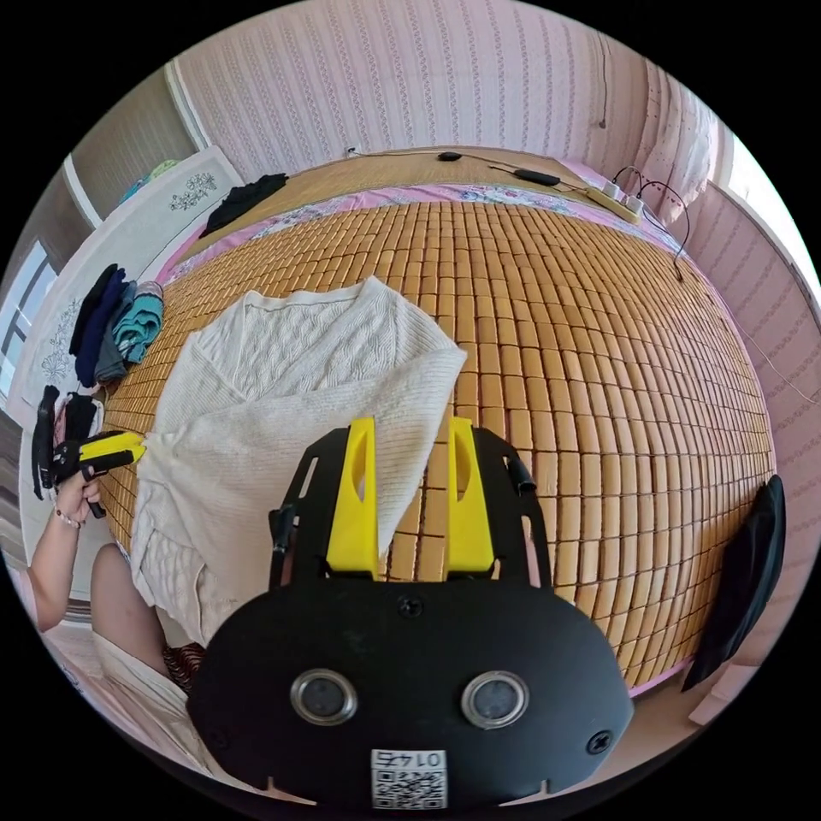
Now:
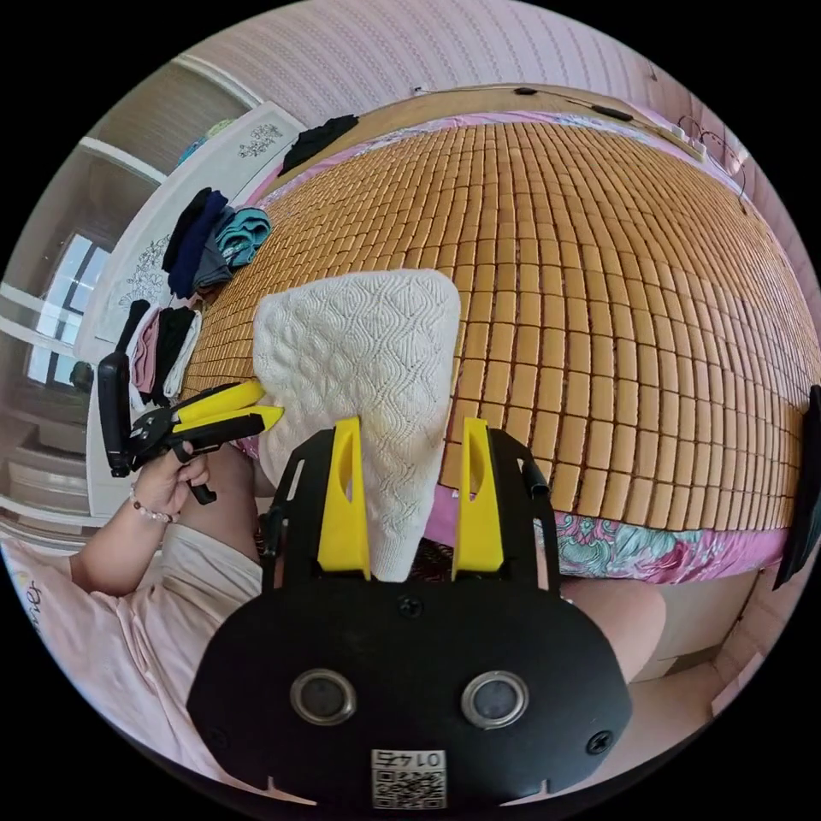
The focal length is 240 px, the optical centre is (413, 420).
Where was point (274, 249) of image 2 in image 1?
[157, 358]
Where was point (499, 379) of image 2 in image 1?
hidden
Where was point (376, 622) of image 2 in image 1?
on the gripper
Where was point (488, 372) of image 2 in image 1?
hidden
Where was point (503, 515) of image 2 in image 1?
on the gripper
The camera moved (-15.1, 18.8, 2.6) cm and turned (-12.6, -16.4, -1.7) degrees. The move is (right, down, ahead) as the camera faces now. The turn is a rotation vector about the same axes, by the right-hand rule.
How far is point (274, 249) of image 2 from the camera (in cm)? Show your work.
Match in image 1: (157, 358)
Lens distortion: too large to triangulate
Depth by eye ≈ 49.9 cm
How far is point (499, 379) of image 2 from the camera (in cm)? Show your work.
Match in image 1: hidden, so can't triangulate
Depth by eye ≈ 23.1 cm
